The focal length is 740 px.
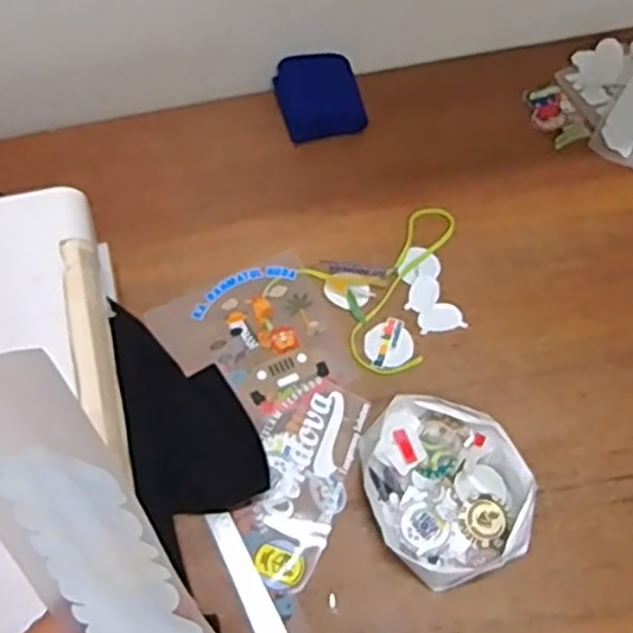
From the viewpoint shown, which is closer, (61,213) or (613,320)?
(61,213)

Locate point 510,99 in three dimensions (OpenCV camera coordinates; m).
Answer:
(0.268, -0.301, 1.076)

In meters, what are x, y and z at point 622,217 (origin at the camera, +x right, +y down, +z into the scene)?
(0.394, -0.125, 0.998)

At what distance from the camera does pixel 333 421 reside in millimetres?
848

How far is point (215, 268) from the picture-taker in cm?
93.3

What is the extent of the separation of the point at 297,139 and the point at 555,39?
1.358 ft

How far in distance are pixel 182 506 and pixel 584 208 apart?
2.106 feet

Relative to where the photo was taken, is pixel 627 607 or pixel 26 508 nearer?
pixel 26 508

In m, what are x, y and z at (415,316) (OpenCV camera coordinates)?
(0.118, 0.002, 0.915)

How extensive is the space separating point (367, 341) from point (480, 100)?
0.412 meters

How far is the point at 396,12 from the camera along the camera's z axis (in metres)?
1.044

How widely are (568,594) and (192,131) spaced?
759mm

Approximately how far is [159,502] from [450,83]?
2.336 ft

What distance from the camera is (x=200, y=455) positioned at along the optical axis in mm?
802

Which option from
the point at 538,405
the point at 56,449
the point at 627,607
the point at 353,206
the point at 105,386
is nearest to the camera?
the point at 56,449

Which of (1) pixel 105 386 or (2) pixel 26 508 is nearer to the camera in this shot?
(2) pixel 26 508

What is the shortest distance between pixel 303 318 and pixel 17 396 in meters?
0.655

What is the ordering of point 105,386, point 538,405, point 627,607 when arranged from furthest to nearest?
point 538,405
point 627,607
point 105,386

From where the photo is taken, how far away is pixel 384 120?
105.6 cm

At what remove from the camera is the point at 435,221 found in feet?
3.226

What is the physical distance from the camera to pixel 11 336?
0.689 m

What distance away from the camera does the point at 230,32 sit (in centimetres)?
103.9

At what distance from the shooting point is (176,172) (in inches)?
39.85
